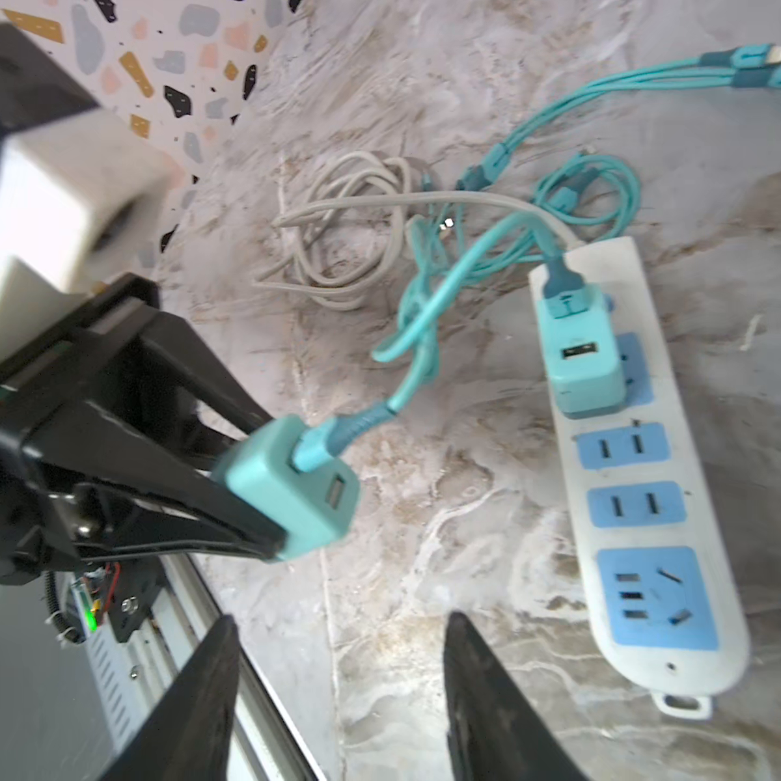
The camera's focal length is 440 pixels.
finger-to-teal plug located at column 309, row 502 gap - 50 mm
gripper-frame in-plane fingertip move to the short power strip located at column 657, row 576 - right: 125 mm, then down: 53 mm
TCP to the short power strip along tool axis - 63 mm
